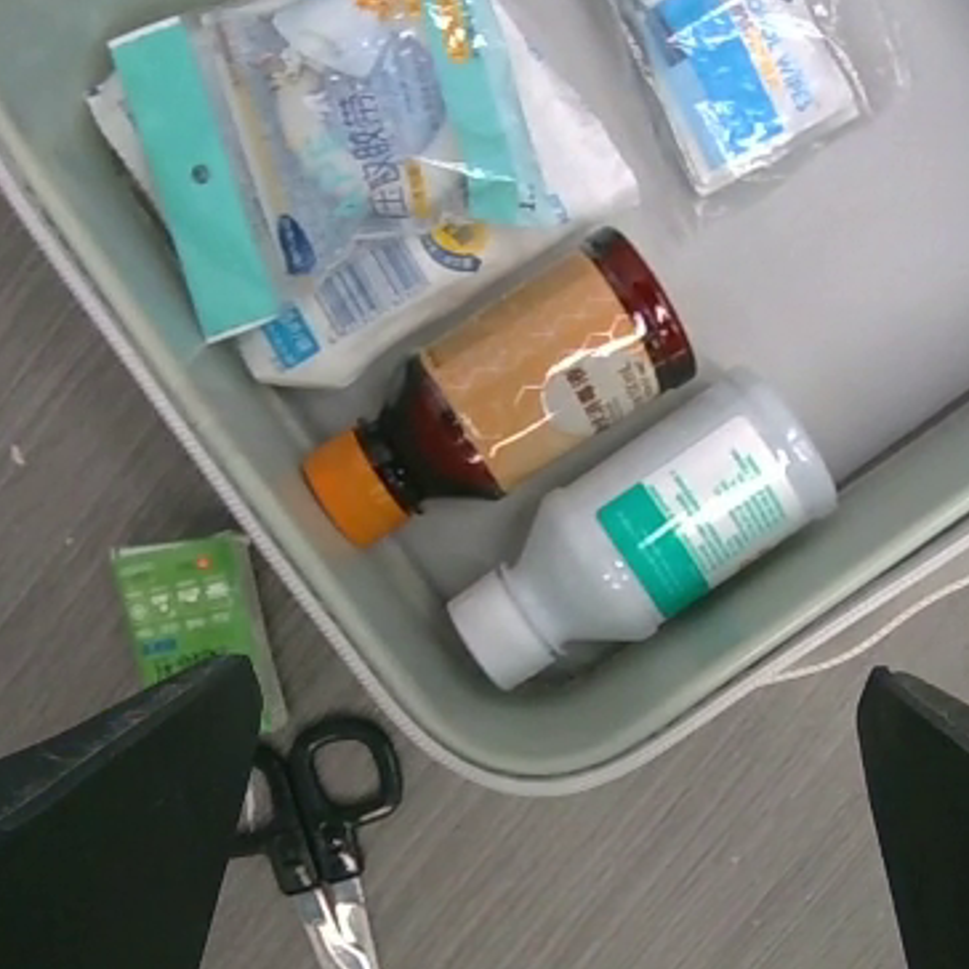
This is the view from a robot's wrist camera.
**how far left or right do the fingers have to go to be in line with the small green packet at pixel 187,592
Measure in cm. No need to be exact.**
left 10 cm

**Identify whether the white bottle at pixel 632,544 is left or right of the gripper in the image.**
right

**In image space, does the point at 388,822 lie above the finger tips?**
no

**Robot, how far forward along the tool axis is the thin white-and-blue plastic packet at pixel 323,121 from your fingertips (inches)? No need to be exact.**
about 6 in

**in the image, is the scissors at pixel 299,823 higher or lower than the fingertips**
lower

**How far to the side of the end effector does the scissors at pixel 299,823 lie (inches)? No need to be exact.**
left 3 in

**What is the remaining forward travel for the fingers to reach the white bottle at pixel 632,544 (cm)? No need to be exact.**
about 8 cm

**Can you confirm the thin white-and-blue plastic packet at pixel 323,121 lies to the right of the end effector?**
no

